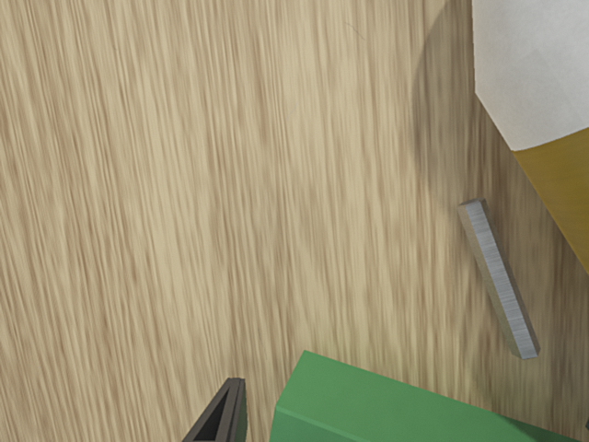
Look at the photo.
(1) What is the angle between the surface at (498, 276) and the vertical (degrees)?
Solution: 90
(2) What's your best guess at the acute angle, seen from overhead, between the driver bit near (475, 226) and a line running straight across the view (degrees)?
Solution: 67
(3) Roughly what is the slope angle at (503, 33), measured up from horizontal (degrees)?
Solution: 68
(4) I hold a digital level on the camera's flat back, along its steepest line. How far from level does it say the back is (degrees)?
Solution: 20
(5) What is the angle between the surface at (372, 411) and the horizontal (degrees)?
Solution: 90
